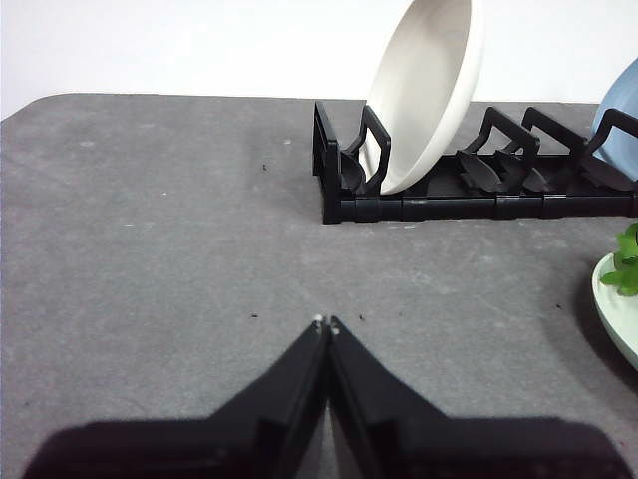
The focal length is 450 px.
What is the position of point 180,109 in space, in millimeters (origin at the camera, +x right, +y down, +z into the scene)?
(-212, -191, 662)

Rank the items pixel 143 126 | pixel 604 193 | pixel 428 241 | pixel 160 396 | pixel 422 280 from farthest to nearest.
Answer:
pixel 143 126 → pixel 604 193 → pixel 428 241 → pixel 422 280 → pixel 160 396

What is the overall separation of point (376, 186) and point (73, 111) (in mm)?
471

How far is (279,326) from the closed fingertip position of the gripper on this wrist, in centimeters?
18.6

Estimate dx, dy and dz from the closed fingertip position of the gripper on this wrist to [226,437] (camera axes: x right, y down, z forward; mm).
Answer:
(-13, -6, -69)

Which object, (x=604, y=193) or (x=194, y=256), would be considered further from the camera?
(x=604, y=193)

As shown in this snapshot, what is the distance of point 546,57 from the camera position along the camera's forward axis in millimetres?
755

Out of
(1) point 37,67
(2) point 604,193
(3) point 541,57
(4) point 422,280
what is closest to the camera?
(4) point 422,280

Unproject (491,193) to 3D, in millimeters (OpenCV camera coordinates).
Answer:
(164, -47, 451)

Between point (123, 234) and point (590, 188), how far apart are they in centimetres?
45.5

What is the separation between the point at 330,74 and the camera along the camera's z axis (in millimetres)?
730

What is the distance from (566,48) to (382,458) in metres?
0.861

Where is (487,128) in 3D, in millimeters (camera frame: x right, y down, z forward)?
(182, -126, 511)

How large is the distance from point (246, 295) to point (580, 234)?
0.306m

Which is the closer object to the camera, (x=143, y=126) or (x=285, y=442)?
(x=285, y=442)

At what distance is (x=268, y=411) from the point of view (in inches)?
3.16

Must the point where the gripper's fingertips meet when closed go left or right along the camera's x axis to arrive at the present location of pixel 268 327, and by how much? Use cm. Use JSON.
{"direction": "left", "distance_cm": 4.0}

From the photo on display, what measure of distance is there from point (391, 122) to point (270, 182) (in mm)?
142

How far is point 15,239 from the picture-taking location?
1.213ft

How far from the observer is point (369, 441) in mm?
72

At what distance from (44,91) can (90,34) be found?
0.118 meters

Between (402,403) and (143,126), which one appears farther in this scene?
(143,126)

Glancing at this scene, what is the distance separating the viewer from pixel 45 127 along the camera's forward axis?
0.578 m

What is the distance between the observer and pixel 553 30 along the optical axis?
0.732 meters

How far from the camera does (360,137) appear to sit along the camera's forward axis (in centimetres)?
49.7

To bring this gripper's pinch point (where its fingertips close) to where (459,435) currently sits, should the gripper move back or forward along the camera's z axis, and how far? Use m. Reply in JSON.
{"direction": "back", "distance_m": 0.069}

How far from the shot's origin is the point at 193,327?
0.298 metres
